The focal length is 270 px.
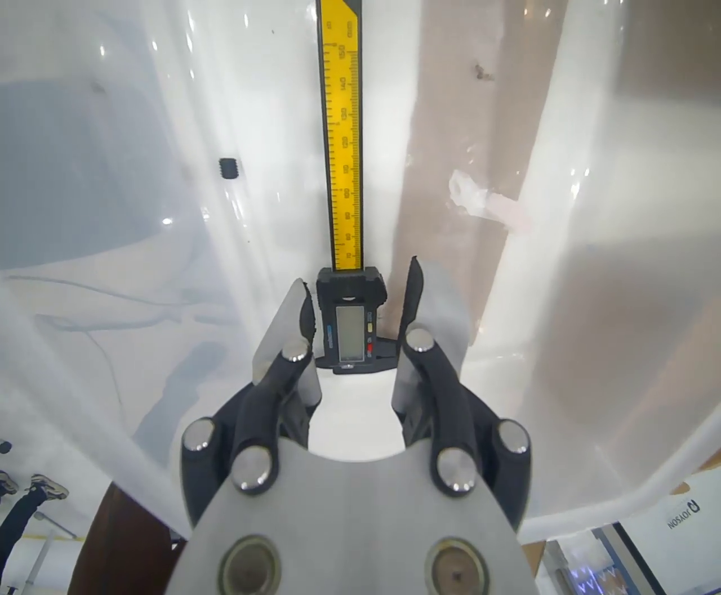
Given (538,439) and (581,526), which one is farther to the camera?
(538,439)

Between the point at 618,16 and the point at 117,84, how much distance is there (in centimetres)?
20.0

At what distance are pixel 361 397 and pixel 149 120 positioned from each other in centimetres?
20.0

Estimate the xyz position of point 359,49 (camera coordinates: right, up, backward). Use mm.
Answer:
(0, 84, -91)

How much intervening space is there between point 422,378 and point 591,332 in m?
0.12

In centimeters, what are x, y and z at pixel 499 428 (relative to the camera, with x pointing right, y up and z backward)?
(3.6, -3.6, -6.7)

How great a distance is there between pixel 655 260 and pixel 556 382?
99mm

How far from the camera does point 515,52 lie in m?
0.10

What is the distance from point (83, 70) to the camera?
90mm

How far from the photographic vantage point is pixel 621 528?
2071mm

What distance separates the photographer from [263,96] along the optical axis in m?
0.10

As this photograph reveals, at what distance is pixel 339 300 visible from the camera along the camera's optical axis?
0.13m

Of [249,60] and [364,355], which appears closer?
[249,60]

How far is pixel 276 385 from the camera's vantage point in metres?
0.08

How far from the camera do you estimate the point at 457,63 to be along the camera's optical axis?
101mm

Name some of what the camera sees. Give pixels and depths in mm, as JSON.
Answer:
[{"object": "yellow-and-black digital caliper", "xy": [339, 141], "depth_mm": 105}]

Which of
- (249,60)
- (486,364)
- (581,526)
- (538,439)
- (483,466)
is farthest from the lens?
(486,364)

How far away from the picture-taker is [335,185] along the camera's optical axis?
0.11 m
